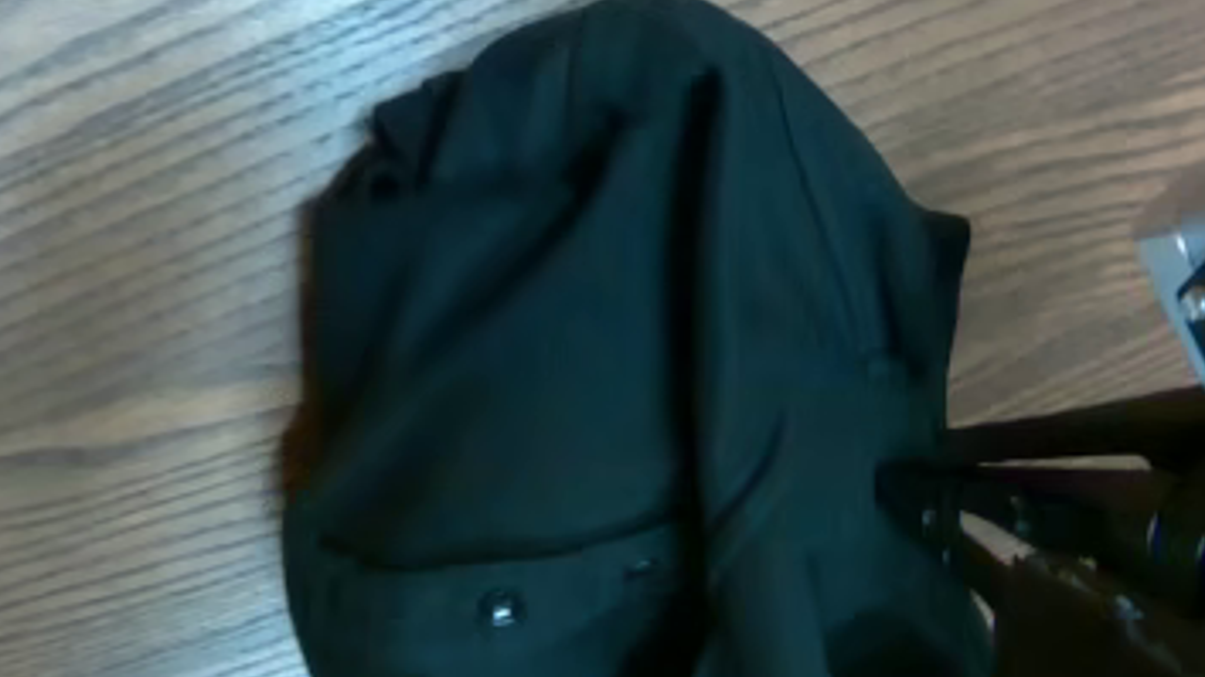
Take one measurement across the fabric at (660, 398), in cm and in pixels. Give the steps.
True span ≈ 17.8 cm
Edges: (311, 398), (941, 398)
Apparent span = 941 - 311 = 630 px
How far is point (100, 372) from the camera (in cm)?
31.1
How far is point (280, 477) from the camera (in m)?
0.324
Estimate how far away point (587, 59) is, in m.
0.288
